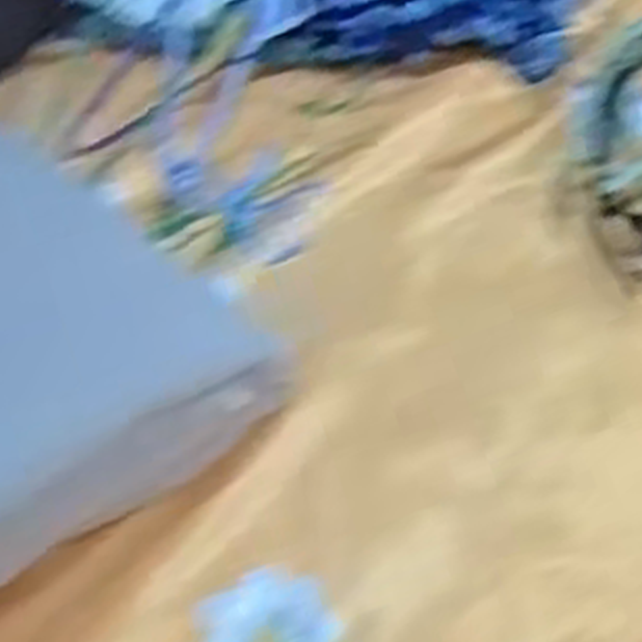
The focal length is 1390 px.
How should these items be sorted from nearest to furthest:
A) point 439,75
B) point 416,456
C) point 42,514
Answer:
point 42,514
point 416,456
point 439,75

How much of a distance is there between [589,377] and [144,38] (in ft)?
1.651

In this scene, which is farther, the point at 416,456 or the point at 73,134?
the point at 73,134

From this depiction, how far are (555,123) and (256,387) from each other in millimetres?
371

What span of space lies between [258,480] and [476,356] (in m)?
0.177

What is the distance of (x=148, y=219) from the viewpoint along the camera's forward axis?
1.103 meters

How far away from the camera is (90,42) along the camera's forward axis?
4.127 feet

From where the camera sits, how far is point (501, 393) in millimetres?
962

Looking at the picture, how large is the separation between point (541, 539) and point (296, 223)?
33.3 centimetres

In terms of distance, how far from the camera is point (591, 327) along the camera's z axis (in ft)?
3.264

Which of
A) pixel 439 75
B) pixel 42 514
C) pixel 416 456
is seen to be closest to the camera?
pixel 42 514

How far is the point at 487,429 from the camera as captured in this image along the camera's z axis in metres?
0.943

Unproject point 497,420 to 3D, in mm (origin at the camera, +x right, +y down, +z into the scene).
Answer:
(120, 67, 948)

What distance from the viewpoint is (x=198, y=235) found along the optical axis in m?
1.081

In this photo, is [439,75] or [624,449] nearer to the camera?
[624,449]

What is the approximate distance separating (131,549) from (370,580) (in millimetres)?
156

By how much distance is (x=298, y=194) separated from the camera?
3.633 ft

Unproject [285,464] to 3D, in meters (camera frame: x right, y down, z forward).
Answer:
(-0.023, 0.094, 0.926)

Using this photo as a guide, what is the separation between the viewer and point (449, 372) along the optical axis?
96.3cm

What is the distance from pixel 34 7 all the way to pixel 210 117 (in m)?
0.211

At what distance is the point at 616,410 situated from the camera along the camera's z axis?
37.55 inches

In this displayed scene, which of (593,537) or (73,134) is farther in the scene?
(73,134)

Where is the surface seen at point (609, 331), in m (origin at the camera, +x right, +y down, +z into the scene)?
(0.207, 0.007, 0.992)
